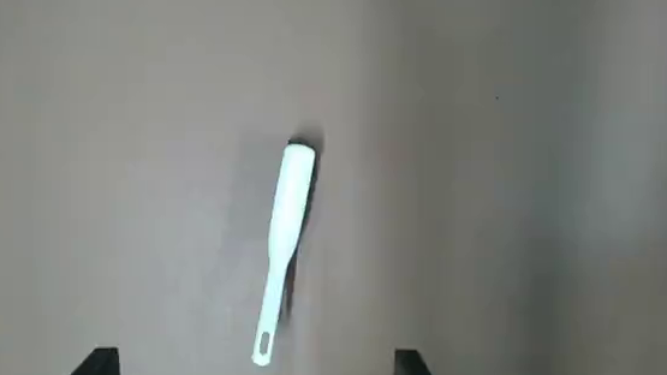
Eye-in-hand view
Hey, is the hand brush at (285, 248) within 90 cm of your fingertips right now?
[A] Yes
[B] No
[A] Yes

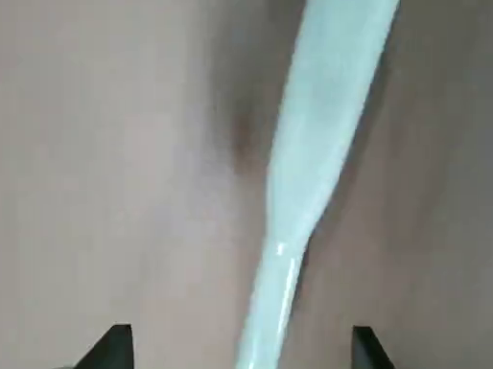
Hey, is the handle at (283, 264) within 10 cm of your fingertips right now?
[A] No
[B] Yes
[B] Yes

